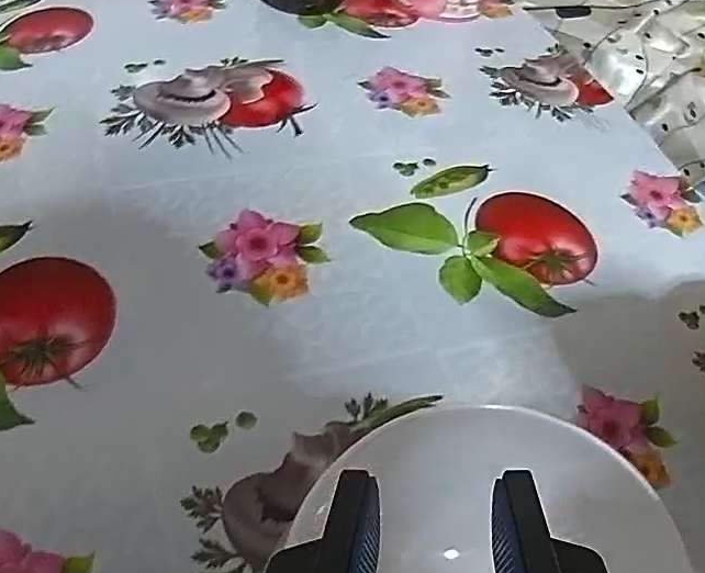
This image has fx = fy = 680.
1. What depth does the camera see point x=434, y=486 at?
18.2 centimeters.
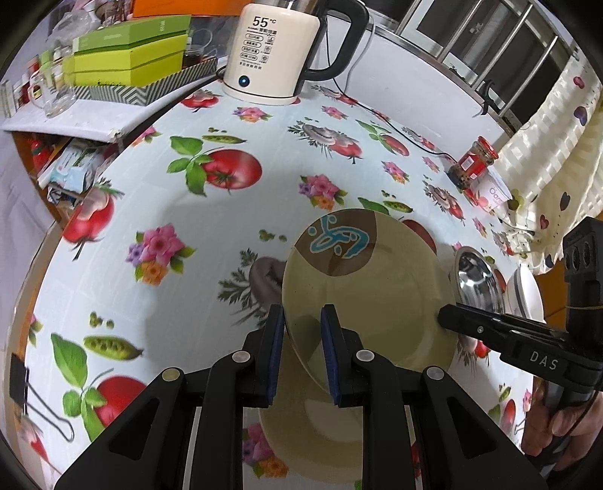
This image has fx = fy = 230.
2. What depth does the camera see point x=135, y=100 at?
23.9 centimeters.
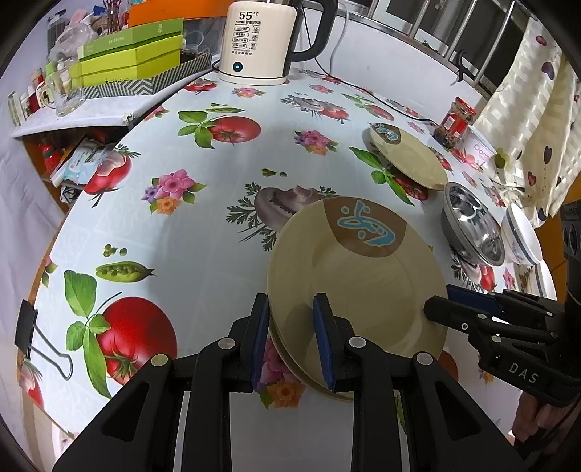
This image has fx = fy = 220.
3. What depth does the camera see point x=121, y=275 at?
13.4 centimeters.
